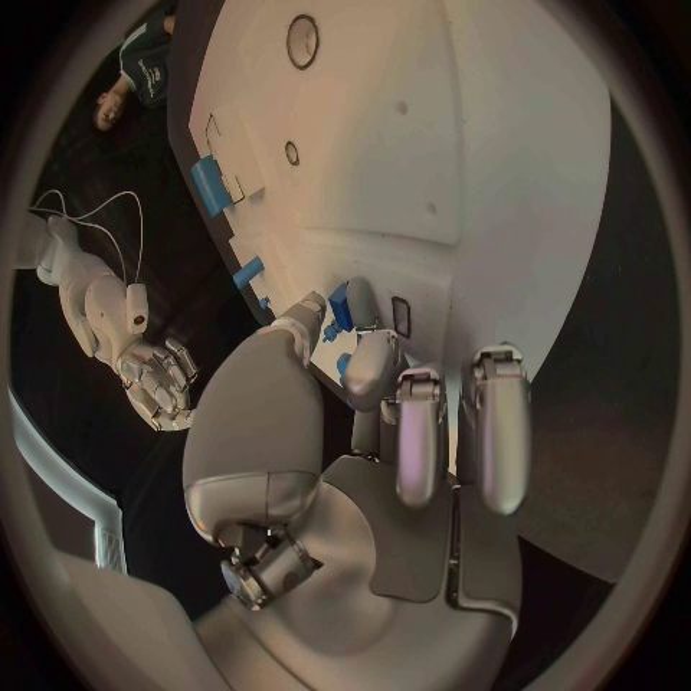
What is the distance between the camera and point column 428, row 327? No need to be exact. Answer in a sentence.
The range from the camera to point column 428, row 327 is 10 cm.
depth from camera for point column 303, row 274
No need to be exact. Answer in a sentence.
The distance from the camera to point column 303, row 274 is 18 cm.
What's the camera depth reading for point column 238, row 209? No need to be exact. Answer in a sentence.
The estimated depth of point column 238, row 209 from the camera is 21 cm.
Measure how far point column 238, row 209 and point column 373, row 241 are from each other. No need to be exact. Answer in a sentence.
As the crow flies, point column 238, row 209 to point column 373, row 241 is 21 cm.
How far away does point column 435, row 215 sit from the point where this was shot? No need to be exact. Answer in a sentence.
The camera sees point column 435, row 215 at a depth of 7 cm.
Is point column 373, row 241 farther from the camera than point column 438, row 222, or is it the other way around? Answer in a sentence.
Of point column 373, row 241 and point column 438, row 222, the one farther from the camera is point column 373, row 241.
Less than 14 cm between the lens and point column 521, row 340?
Yep
